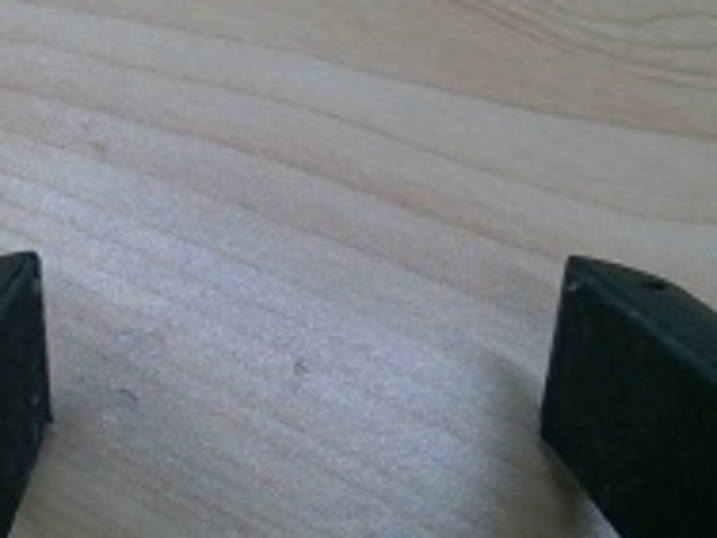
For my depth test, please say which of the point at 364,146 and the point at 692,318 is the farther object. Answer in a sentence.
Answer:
The point at 364,146 is further away.
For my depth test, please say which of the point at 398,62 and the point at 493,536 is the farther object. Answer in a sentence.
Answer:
The point at 398,62 is further away.
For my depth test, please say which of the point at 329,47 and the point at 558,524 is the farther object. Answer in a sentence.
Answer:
The point at 329,47 is further away.
